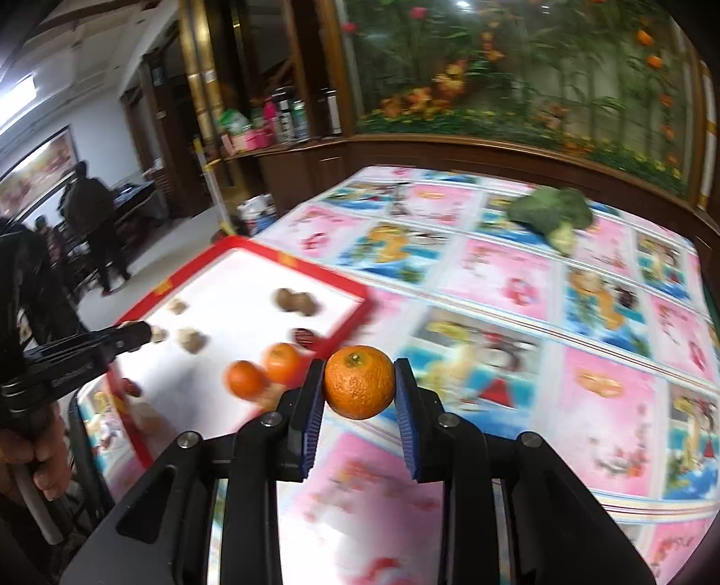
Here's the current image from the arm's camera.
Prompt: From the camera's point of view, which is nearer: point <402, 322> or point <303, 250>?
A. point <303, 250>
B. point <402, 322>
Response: B.

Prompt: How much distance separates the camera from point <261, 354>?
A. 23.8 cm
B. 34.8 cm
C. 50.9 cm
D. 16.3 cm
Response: A.

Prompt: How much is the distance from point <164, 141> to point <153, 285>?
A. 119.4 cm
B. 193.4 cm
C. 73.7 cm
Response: B.

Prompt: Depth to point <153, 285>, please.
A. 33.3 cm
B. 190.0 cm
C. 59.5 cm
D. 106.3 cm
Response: B.

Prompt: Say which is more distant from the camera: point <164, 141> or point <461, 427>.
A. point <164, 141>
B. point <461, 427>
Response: A.

